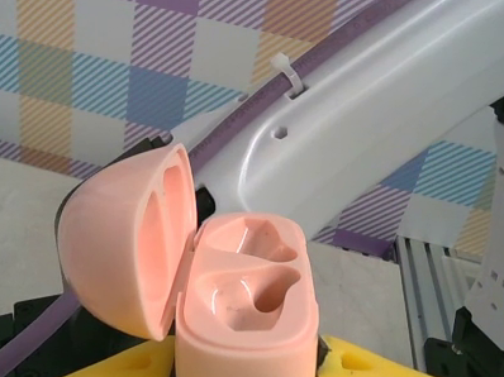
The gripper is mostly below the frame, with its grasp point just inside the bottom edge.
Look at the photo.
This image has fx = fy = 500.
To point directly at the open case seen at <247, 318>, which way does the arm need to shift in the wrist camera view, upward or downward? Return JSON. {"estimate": "up"}
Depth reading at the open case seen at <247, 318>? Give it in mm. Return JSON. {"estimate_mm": 76}
